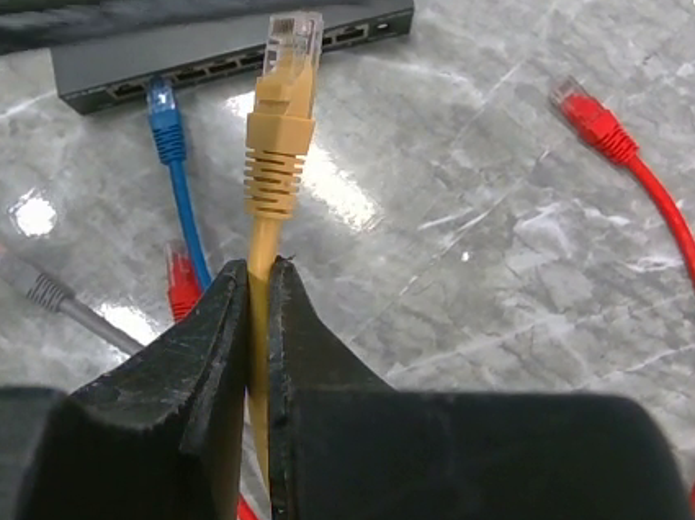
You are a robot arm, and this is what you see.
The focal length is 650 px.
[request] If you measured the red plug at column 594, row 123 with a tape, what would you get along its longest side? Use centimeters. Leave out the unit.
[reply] 4.5
